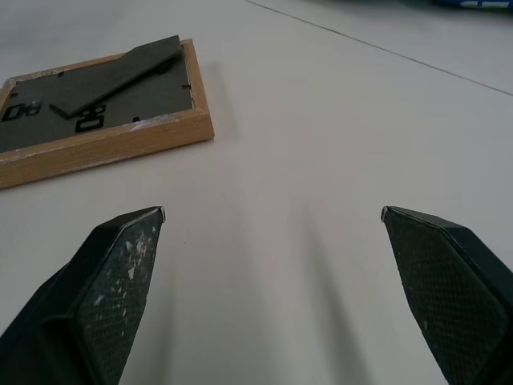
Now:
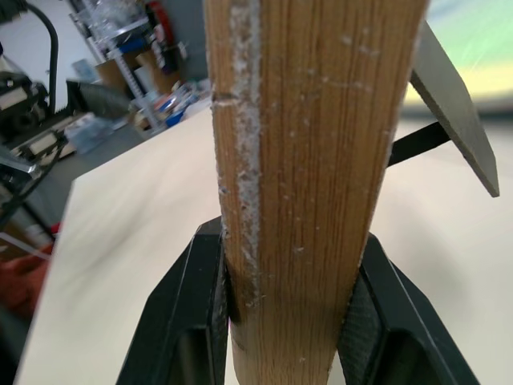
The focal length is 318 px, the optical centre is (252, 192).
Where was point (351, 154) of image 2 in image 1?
moved
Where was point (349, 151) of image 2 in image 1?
moved
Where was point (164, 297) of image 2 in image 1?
on the gripper
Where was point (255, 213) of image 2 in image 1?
moved
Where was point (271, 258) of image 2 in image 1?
moved
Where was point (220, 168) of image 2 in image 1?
moved
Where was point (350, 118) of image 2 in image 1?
moved
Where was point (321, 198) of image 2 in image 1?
moved
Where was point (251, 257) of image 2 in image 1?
moved
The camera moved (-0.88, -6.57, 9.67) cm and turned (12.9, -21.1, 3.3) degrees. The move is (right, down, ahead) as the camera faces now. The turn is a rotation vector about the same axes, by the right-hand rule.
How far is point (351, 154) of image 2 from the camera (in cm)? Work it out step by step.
In image 1: it moved, so can't triangulate
Estimated depth: about 5.4 cm
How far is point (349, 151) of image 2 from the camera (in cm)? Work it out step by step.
In image 1: it moved, so can't triangulate
Estimated depth: about 5.4 cm
